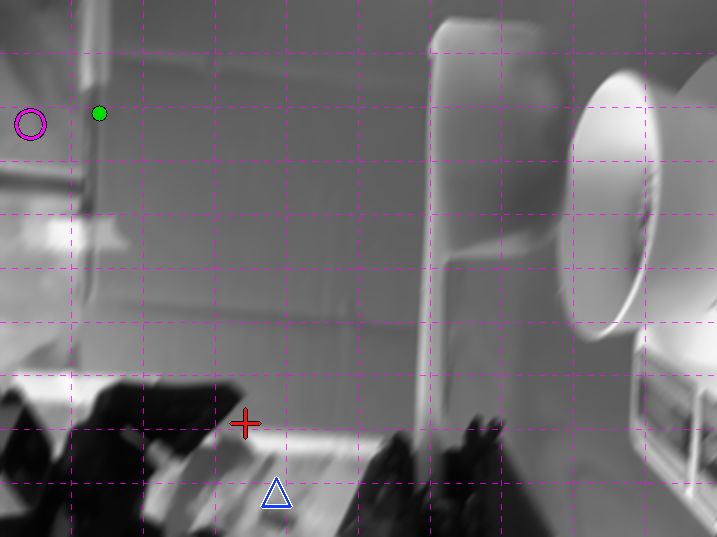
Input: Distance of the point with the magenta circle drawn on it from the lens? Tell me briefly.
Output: The point with the magenta circle drawn on it sits about 108.0 centimeters away.
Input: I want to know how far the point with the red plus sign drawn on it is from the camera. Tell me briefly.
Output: 115.2 centimeters.
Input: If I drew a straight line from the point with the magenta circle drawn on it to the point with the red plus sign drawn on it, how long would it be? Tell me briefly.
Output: Roughly 57.7 centimeters.
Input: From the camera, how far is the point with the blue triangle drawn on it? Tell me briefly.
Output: 118.7 centimeters or so.
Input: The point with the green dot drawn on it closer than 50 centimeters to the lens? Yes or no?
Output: No.
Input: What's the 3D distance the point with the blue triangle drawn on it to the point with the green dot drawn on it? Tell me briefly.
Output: Around 68.1 centimeters, point to point.
